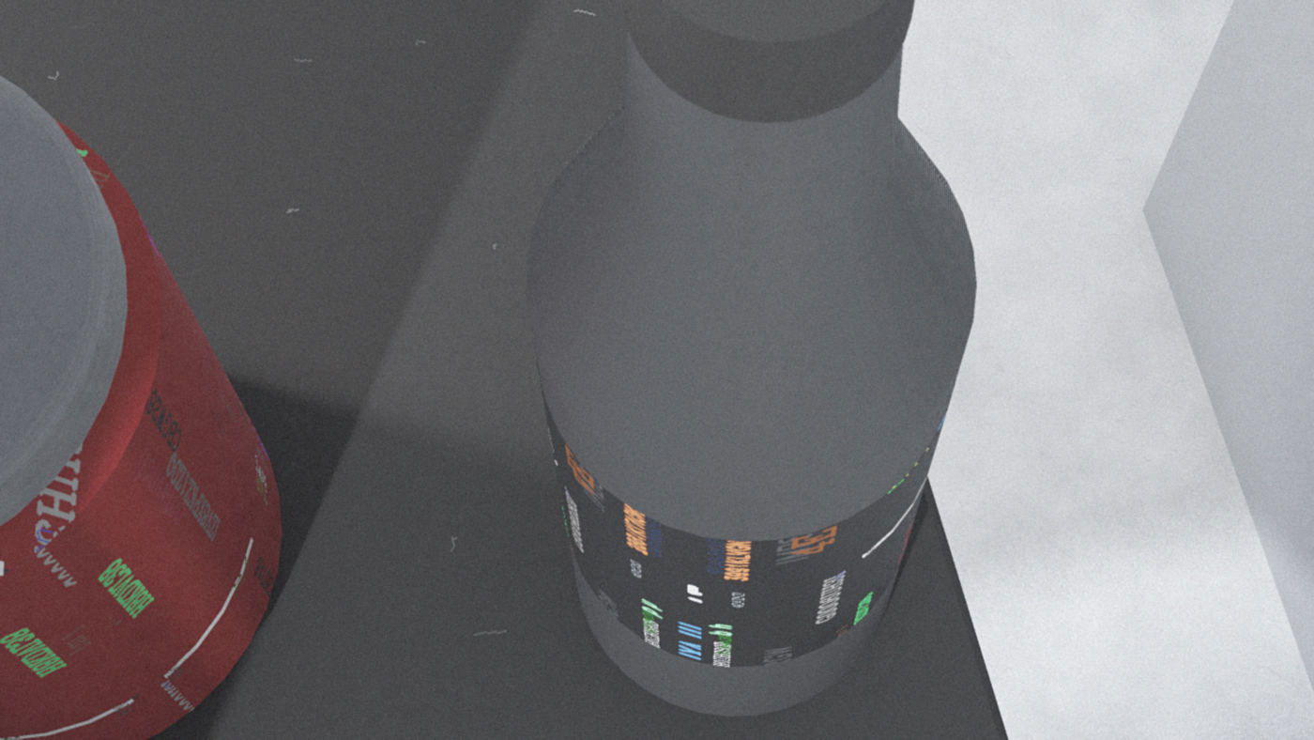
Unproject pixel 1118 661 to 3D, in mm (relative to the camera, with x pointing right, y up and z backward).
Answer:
(248, -157, -1264)

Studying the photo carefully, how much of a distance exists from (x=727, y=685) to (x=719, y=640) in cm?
3.1

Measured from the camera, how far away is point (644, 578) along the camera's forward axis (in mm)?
358

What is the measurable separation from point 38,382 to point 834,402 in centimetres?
10.8

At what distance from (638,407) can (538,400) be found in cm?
15.9

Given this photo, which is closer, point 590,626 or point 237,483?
point 237,483

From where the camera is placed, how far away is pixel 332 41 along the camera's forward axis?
0.482 meters

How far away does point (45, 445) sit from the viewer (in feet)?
1.037

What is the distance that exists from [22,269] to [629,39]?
114 millimetres

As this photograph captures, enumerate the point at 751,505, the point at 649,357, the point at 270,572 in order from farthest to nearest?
1. the point at 270,572
2. the point at 751,505
3. the point at 649,357

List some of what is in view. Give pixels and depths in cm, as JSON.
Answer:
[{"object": "bottle", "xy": [747, 345], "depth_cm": 28.0}]

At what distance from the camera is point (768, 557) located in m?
0.332

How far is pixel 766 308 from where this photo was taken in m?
0.275

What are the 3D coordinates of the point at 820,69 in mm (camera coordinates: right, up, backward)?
(16, 29, -227)

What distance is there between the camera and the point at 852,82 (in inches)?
9.18

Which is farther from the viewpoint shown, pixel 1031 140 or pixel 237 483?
pixel 1031 140

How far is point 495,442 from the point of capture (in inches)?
17.75

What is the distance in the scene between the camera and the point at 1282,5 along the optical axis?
3.497 ft
